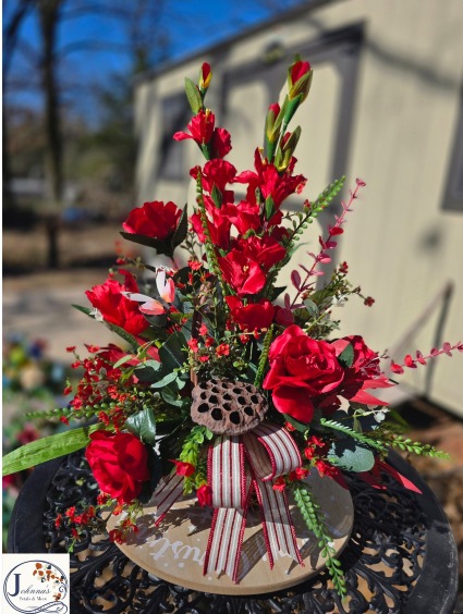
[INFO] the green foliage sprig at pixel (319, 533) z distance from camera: 25.5 inches.
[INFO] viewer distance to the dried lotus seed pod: 26.0 inches.
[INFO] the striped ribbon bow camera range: 25.3 inches.
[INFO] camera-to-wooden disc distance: 28.1 inches.
